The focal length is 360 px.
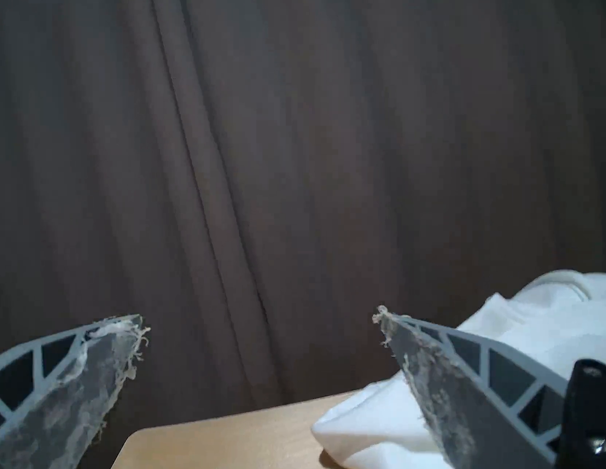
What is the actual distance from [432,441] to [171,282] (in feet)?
2.668

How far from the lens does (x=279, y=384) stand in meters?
1.016

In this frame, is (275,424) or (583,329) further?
(275,424)

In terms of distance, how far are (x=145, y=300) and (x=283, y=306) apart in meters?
0.386

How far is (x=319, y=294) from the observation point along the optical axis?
3.255 ft

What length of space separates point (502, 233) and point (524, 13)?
24.42 inches

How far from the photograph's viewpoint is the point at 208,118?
0.883 m

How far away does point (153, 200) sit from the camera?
0.902 m

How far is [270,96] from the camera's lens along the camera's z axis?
2.968ft

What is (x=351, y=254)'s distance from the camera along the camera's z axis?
0.978 m

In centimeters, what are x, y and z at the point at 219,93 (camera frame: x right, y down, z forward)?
(-21.5, -37.0, 89.3)

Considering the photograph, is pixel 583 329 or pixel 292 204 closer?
pixel 583 329

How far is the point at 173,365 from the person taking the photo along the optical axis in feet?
3.189

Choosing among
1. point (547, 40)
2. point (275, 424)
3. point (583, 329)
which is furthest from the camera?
point (547, 40)

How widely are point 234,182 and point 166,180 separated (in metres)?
0.178

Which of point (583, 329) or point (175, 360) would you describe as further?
point (175, 360)

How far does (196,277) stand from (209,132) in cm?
38.5

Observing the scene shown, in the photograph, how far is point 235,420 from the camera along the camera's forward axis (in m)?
0.412

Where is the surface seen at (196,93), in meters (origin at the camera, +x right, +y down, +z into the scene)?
(-0.267, -0.362, 0.863)

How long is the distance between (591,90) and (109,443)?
5.904 ft

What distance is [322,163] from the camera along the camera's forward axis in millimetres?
936

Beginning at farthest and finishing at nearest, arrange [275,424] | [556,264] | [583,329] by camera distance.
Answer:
[556,264] > [275,424] > [583,329]

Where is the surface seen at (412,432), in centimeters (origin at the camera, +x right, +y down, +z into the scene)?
(8.7, 15.4, 27.2)
